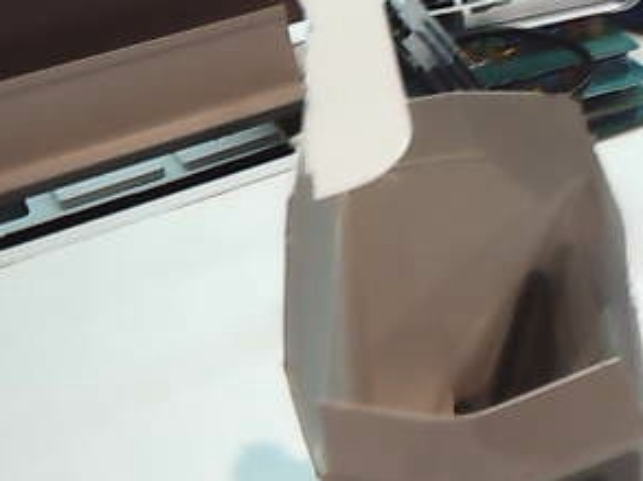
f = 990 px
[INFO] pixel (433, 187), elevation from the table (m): 0.157
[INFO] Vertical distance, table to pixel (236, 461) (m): 0.000
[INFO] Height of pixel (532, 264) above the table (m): 0.125
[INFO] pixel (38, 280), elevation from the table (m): 0.000
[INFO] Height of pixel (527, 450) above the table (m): 0.176
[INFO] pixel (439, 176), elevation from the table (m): 0.161
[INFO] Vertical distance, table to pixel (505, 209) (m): 0.147
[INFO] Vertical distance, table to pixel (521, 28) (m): 0.057
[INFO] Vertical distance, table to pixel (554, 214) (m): 0.145
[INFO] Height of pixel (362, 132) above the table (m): 0.247
